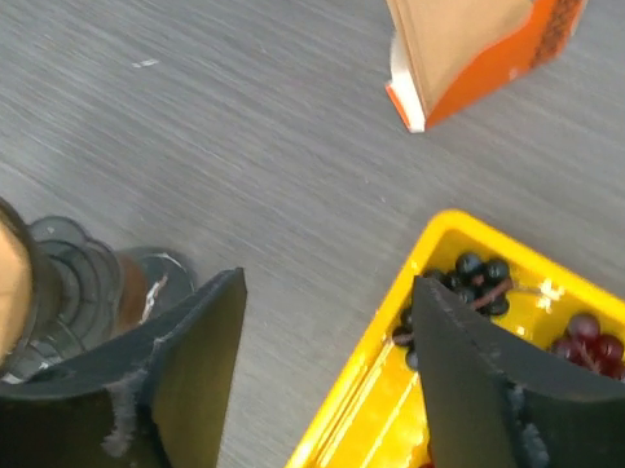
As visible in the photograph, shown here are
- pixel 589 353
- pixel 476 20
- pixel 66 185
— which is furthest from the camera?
pixel 66 185

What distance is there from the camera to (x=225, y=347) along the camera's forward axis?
0.130m

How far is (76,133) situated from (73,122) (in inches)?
0.50

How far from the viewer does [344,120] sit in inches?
17.01

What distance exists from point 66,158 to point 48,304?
26.4 centimetres

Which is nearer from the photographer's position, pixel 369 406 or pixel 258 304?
pixel 369 406

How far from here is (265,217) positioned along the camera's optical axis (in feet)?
1.418

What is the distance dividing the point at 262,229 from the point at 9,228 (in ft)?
0.739

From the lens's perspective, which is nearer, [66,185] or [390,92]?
[390,92]

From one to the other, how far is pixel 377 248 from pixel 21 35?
1.331ft

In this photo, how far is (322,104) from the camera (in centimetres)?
43.8

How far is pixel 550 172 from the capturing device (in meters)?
0.396

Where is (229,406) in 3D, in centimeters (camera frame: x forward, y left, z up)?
(41.6, 6.7, -14.0)

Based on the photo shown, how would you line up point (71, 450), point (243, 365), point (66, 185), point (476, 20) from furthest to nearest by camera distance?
point (66, 185), point (243, 365), point (476, 20), point (71, 450)

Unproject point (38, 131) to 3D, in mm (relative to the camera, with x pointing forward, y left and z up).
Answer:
(483, 257, 97)

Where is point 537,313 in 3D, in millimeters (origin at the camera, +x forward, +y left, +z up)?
(372, -169, -60)

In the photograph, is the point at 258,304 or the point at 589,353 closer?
the point at 589,353

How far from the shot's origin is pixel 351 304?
0.410 meters

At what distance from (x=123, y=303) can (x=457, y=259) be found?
8.82 inches

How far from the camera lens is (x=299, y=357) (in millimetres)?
411

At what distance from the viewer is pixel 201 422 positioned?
10.7cm

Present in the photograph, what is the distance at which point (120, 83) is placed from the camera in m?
0.475

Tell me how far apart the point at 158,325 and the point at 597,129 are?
403 mm
